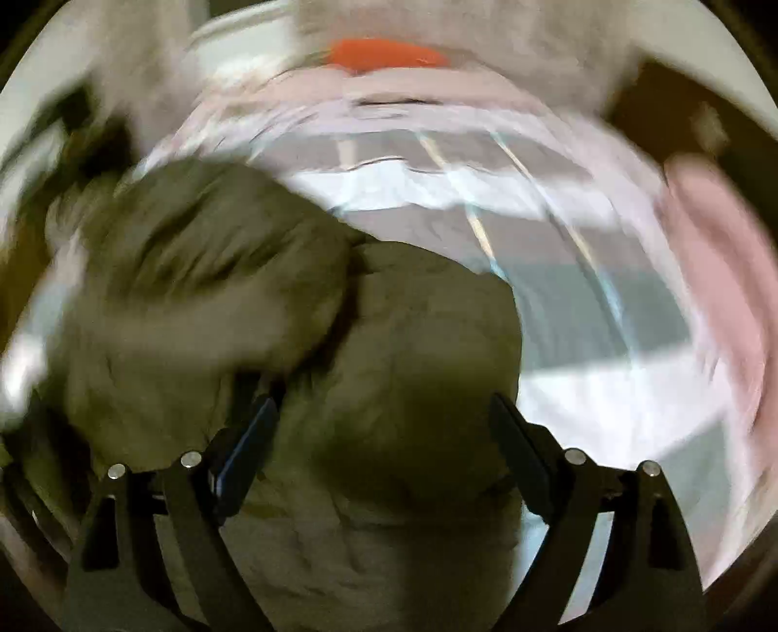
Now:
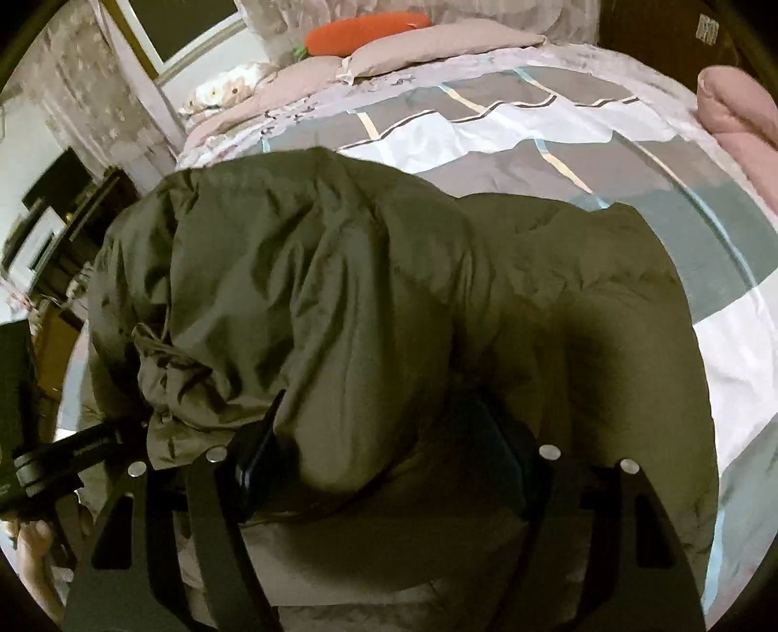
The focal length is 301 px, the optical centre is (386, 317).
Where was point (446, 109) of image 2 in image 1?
[413, 157]
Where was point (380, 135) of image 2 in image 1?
[350, 167]
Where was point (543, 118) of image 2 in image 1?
[489, 186]
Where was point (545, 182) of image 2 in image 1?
[454, 242]
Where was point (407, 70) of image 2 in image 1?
[405, 105]
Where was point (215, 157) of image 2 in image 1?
[214, 137]
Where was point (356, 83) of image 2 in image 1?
[354, 106]
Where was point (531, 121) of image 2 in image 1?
[477, 186]
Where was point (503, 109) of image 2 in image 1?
[461, 169]
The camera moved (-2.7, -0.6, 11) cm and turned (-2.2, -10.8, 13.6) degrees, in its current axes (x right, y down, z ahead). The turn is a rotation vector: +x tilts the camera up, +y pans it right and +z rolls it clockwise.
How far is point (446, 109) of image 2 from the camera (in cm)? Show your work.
Same point in image 1: (413, 157)
Lens distortion: too large to triangulate
Depth by eye: about 41.4 cm
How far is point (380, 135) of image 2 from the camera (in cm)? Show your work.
Same point in image 1: (350, 167)
Lens distortion: too large to triangulate
Depth by eye: about 41.0 cm
